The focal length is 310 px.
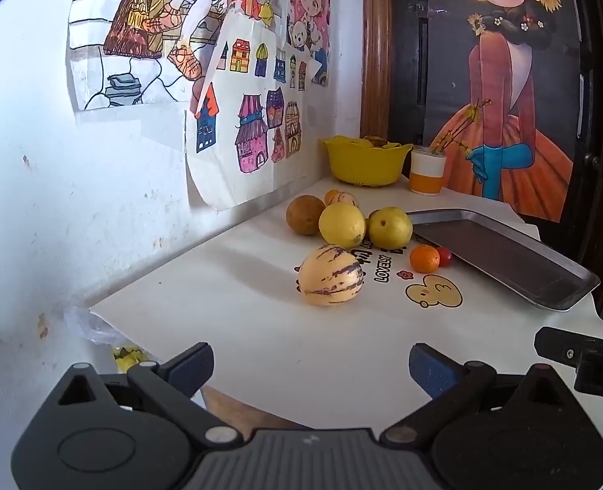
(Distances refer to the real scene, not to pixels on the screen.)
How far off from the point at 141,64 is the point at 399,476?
1.020 feet

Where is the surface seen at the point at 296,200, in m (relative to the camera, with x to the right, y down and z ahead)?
(-0.006, -0.058, 0.399)

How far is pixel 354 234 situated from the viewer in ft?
1.130

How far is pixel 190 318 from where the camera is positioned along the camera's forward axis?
206 mm

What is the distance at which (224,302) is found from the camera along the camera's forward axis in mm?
236

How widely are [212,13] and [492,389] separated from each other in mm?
402

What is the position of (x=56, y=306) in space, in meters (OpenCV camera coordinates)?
(-0.190, 0.042, 0.176)

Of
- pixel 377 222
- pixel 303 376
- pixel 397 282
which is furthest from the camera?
pixel 377 222

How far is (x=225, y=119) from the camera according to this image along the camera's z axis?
1.135ft

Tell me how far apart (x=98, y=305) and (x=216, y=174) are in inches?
8.12

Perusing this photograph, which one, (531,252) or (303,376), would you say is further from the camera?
(531,252)

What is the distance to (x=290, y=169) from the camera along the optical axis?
54.2 cm

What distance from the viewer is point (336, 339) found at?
0.220m

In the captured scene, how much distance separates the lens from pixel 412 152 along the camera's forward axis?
2.094 ft

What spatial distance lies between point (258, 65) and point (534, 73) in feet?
3.148

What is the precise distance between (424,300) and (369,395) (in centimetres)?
12.9

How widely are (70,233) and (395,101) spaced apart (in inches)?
38.61

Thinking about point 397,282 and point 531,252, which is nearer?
point 397,282

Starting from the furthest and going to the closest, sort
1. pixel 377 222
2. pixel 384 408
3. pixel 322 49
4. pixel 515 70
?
pixel 515 70 → pixel 322 49 → pixel 377 222 → pixel 384 408

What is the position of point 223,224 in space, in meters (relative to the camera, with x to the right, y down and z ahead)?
(-0.101, -0.027, 0.388)

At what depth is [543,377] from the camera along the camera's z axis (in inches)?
2.61

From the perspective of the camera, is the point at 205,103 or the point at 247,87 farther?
the point at 247,87

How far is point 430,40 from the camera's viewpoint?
0.776 meters
